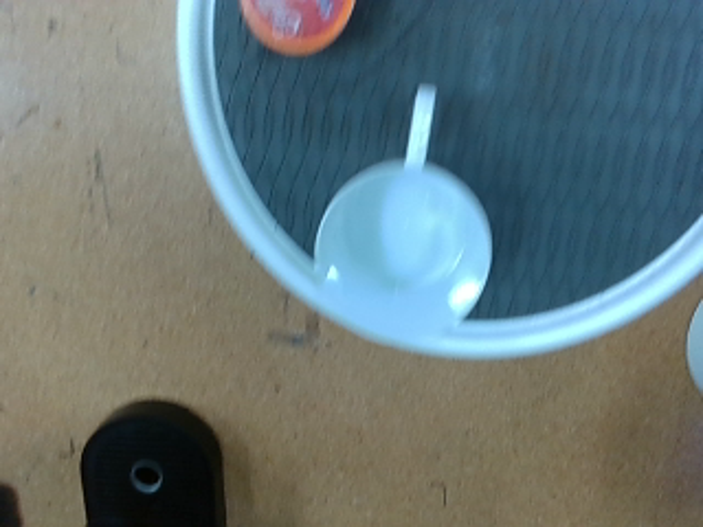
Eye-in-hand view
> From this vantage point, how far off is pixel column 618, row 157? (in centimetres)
34.0 centimetres
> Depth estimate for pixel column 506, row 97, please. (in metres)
0.338 metres
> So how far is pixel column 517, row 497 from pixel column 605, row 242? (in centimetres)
33.0 centimetres
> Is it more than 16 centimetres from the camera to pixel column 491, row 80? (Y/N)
Y
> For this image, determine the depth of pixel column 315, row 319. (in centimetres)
56.6 centimetres
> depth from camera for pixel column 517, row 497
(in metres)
0.598 metres
